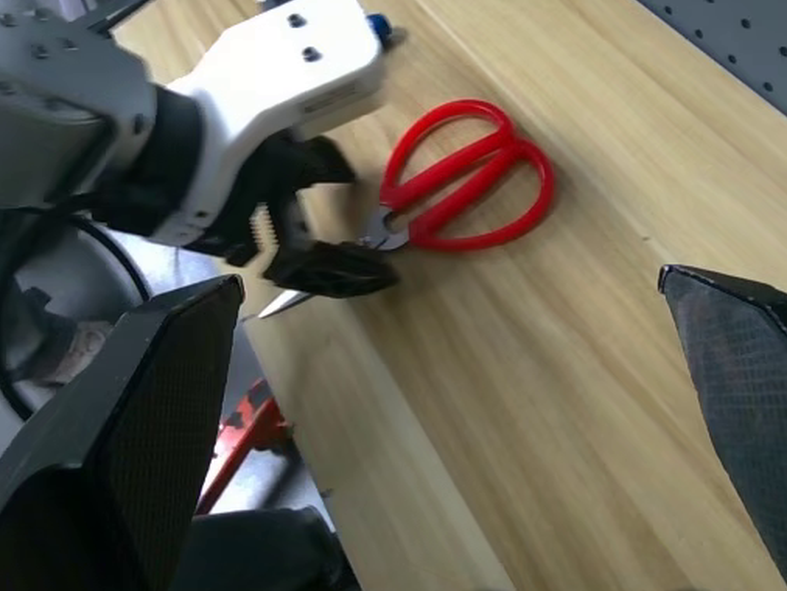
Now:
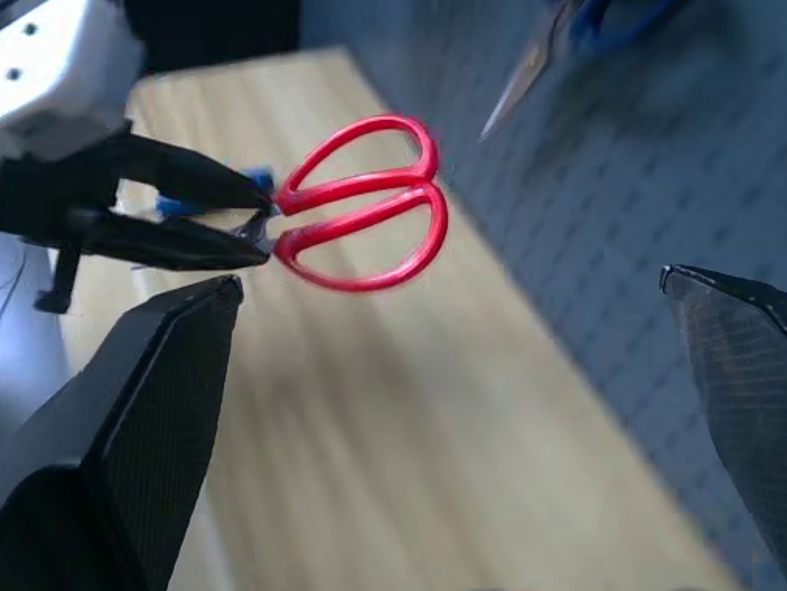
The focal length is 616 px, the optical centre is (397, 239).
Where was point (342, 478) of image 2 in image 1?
[560, 356]
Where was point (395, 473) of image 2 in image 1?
[624, 340]
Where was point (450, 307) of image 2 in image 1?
[646, 121]
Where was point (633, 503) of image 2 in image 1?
out of view
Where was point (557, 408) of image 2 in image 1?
out of view
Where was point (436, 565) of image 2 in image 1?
[703, 442]
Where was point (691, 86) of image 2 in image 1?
out of view
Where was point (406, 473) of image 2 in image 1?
[638, 337]
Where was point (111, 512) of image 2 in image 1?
on the gripper
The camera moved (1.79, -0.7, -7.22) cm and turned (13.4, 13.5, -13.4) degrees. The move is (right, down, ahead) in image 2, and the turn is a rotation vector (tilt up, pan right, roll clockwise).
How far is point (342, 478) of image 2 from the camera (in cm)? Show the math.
Same point in image 1: (560, 356)
Lens distortion: small
With the camera's turn undone = (560, 356) rotated by (-13.4, -13.5, 13.4) degrees = (368, 529)
Disparity in y = 529 - 478 = 51 px
Pixels from centre = 529 - 239 = 290 px
Depth = (focal length × move down - pixels from centre × move ahead) / disparity = (616 × (-0.7) - 290 × (-7.22)) / 51 = (-431.2 - (-2093.8)) / 51 = 1662.6 / 51 = 32.6 cm
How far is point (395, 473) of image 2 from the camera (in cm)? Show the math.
Same point in image 1: (624, 340)
Lens distortion: small
With the camera's turn undone = (624, 340) rotated by (-13.4, -13.5, 13.4) degrees = (434, 522)
Disparity in y = 522 - 473 = 49 px
Pixels from centre = 522 - 239 = 283 px
Depth = (focal length × move down - pixels from centre × move ahead) / disparity = (616 × (-0.7) - 283 × (-7.22)) / 49 = (-431.2 - (-2043.26)) / 49 = 1612.06 / 49 = 32.9 cm
